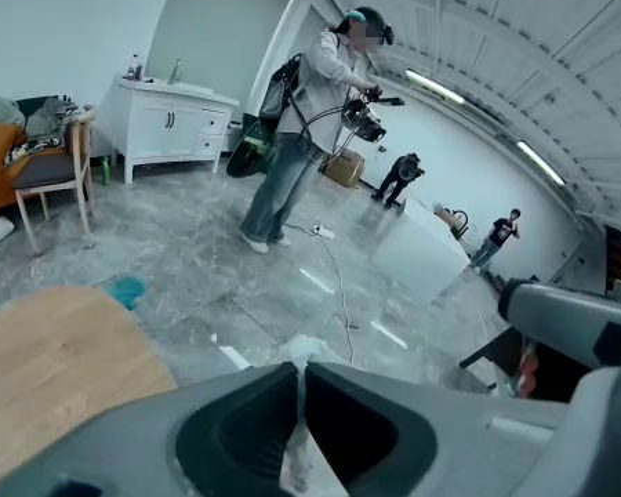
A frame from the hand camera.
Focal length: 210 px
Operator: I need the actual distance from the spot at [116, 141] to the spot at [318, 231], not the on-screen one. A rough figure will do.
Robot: 6 ft
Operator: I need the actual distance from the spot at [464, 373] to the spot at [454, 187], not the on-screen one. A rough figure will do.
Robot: 15 ft
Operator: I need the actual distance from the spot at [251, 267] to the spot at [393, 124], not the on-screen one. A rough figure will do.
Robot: 16 ft
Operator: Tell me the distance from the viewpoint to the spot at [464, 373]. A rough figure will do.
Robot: 4 ft
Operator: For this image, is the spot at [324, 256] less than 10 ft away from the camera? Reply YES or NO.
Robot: YES
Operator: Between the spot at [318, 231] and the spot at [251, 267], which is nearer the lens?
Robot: The spot at [251, 267]
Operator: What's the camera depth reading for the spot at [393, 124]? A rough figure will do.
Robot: 15 ft
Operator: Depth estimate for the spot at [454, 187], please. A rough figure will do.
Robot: 14 ft
